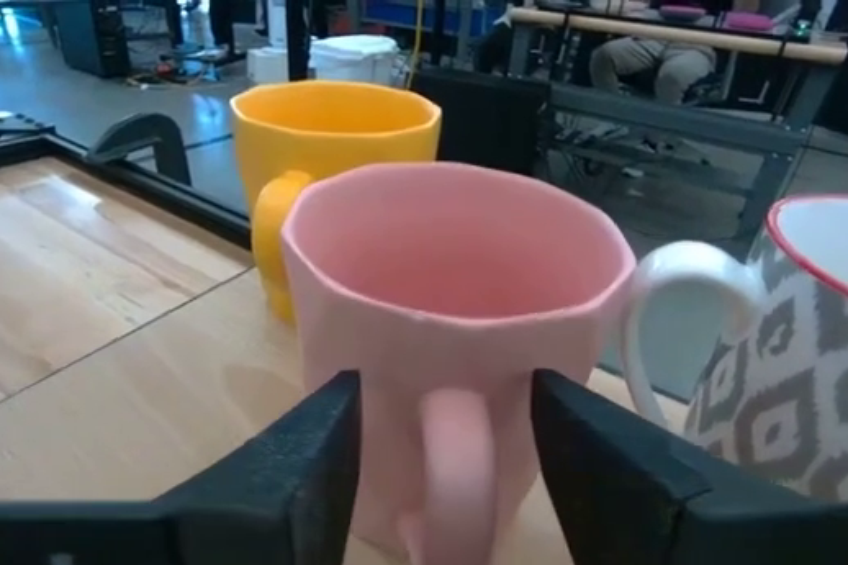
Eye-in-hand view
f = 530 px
Measured horizontally, which side edge of the photo is a longer distance from the handle at pixel (685, 261): left or right?
a. right
b. left
Answer:
b. left
Suppose a hand presses on the camera-view right side of the patterned mug at pixel (811, 400) and shoves it sideways; will the patterned mug at pixel (811, 400) go toward the gripper or away from the gripper?
a. toward the gripper
b. away from the gripper
Answer:
a. toward the gripper
Passing an item from the spot of the pink ceramic mug at pixel (459, 267) to the spot of the patterned mug at pixel (811, 400), which image direction does it move: right or left?
a. right
b. left
Answer:
a. right
Which vertical rule-of-thirds line is the handle at pixel (685, 261) farther from: left or right?
a. left
b. right
Answer:
a. left
With depth measured from the camera, does `depth(the patterned mug at pixel (811, 400)) > depth(the pink ceramic mug at pixel (459, 267))` hold?
a. no
b. yes
Answer:
a. no
Would a student be correct in claiming the camera is closer to the patterned mug at pixel (811, 400) than to the pink ceramic mug at pixel (459, 267)?
a. yes
b. no
Answer:
a. yes
